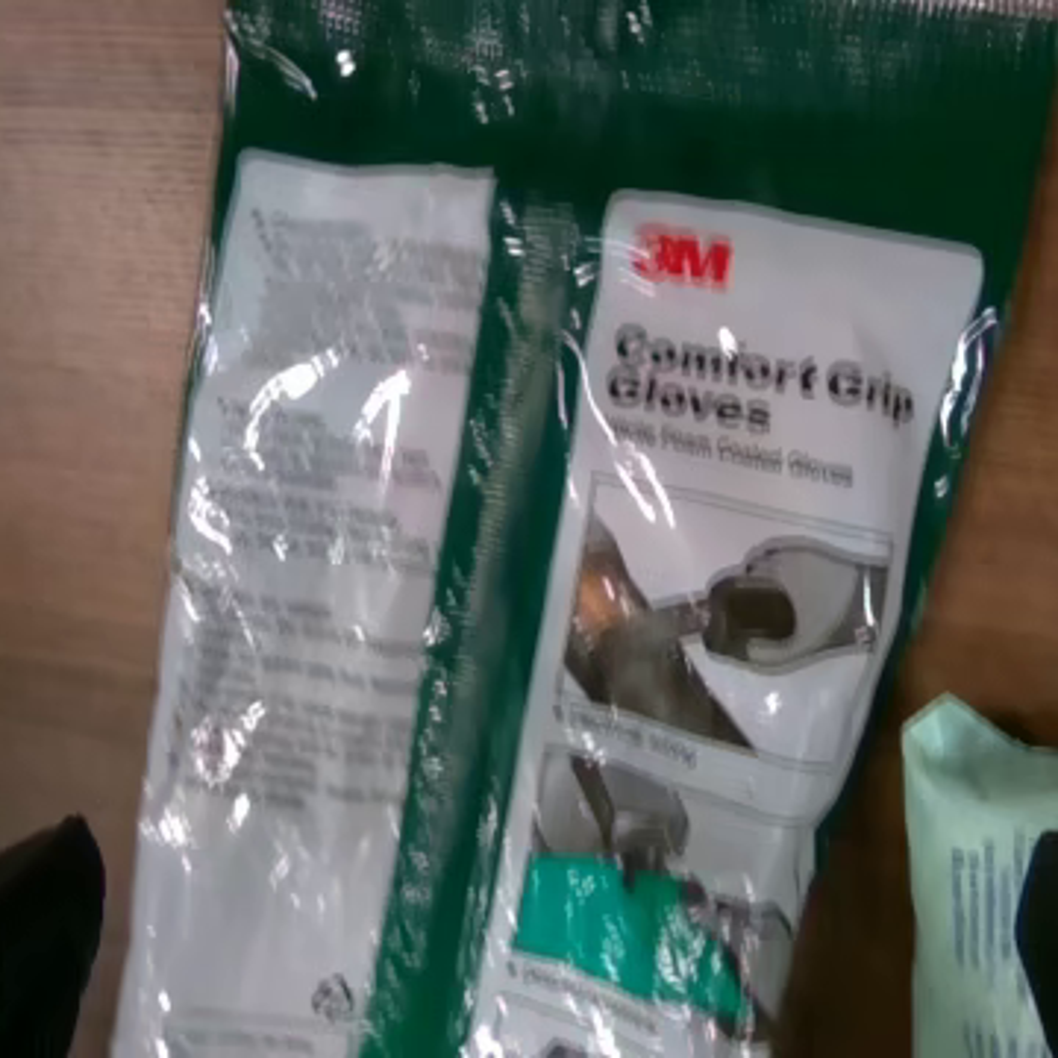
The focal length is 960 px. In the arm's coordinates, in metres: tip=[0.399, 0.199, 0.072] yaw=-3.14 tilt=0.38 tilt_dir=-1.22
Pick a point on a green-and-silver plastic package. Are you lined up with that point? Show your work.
Green-and-silver plastic package: at (618, 230)
Spot straight below the gripper: (616, 706)
Gap right in the picture ≈ -0.001 m
Gap up in the picture ≈ 0.081 m
Picture right, in the arm's axes = (cos(yaw), sin(yaw)) = (cos(-3.14), sin(-3.14)) = (-1.000, -0.002)
Picture up, in the arm's axes = (-sin(yaw), cos(yaw)) = (0.002, -1.000)
Move = gap right × picture right + gap up × picture up = -0.001 × (-1.000, -0.002) + 0.081 × (0.002, -1.000) = (0.001, -0.081) m
New position = tip + move = (0.399, 0.199) + (0.001, -0.081) = (0.400, 0.118) m
Length of the move = √(0.001² + (-0.081)²) = 0.081 m
Lined up (within 0.02 m)? 0.081 ≥ 0.02, so no
